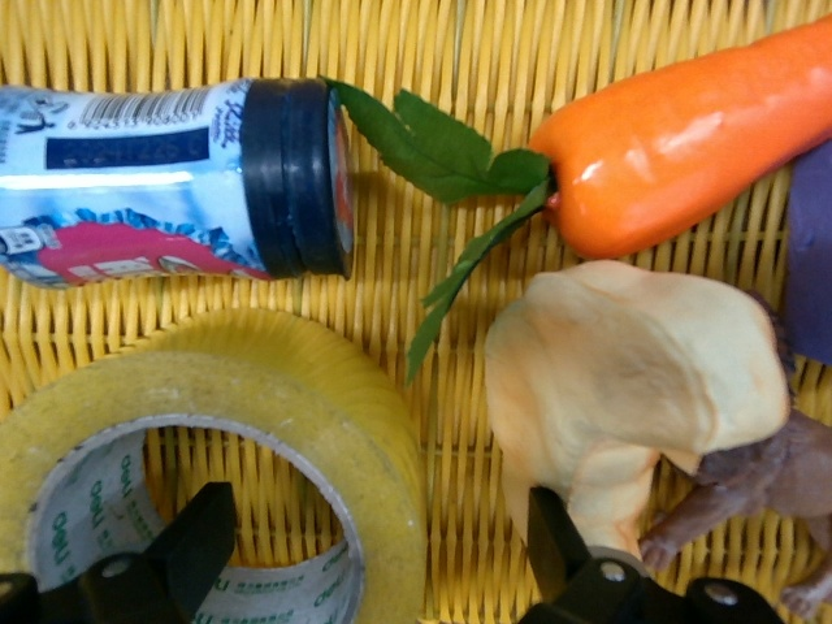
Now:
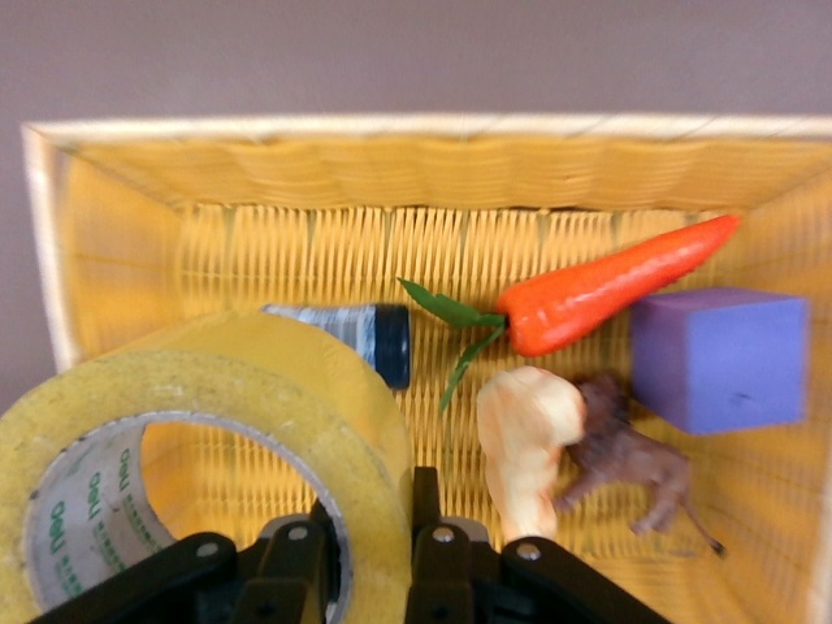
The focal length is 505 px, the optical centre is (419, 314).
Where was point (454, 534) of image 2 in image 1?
on the gripper
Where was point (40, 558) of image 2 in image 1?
moved
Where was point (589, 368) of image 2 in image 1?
hidden
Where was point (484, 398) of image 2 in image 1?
[500, 341]
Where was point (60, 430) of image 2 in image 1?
moved
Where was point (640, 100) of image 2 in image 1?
out of view
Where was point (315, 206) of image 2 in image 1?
out of view
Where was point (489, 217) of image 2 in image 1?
out of view
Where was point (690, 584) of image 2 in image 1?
out of view
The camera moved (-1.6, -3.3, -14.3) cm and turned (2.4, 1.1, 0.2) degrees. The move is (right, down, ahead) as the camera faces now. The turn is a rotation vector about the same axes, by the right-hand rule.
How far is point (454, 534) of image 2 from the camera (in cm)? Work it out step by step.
Match in image 1: it moves with the camera, so can't triangulate
Depth ≈ 11.7 cm
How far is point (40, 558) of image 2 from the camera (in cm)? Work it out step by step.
Match in image 1: it moved, so can't triangulate
Depth ≈ 11.9 cm
